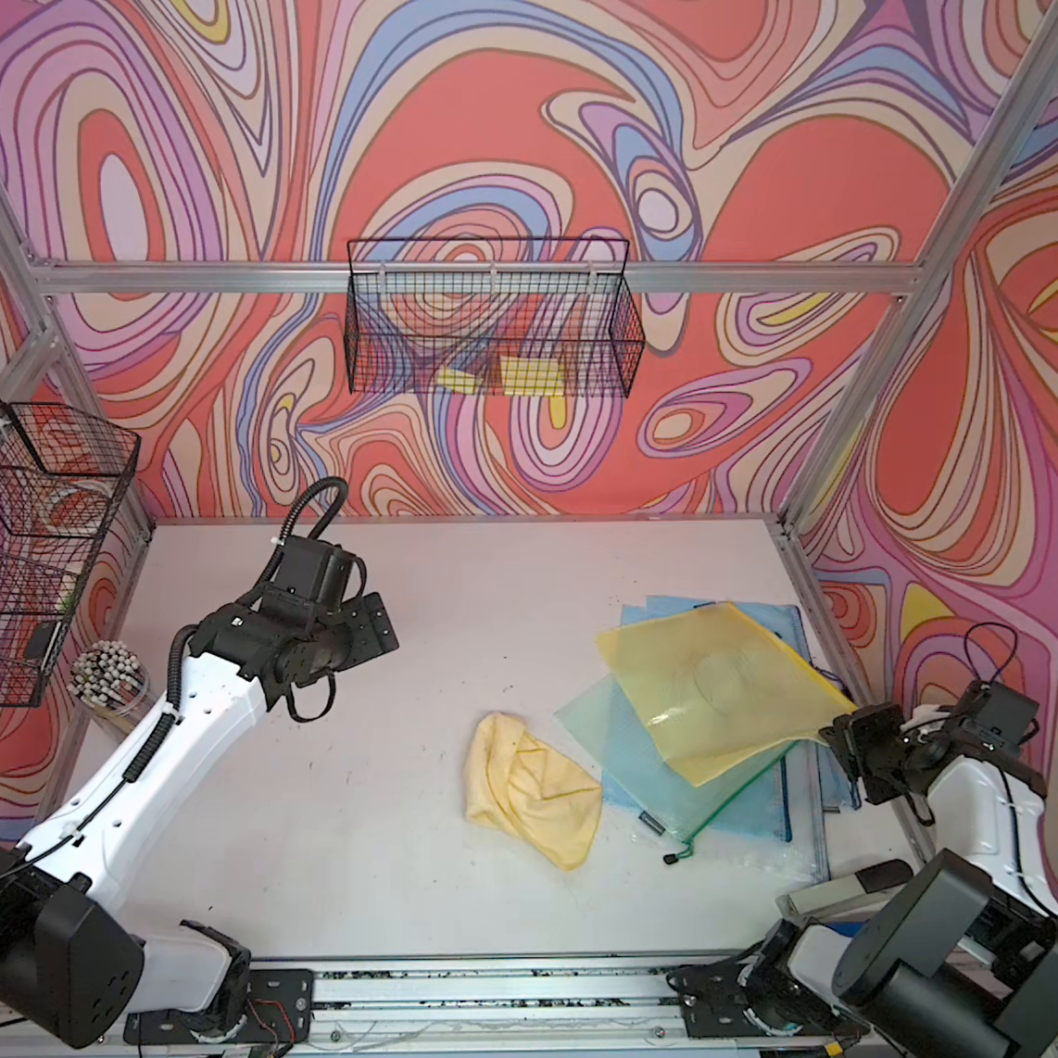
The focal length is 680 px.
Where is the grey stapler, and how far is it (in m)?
(862, 887), 0.786 m
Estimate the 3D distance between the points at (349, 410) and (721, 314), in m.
0.58
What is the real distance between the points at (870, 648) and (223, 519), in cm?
111.3
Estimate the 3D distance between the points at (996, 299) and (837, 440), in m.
0.33
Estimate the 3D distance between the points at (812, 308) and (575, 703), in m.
0.66
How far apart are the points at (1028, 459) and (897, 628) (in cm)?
30.2
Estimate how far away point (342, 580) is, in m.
0.62
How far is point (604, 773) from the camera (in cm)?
92.6
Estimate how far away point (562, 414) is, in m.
1.12
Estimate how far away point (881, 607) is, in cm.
102.0
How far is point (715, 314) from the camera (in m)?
0.99
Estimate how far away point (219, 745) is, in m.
0.50
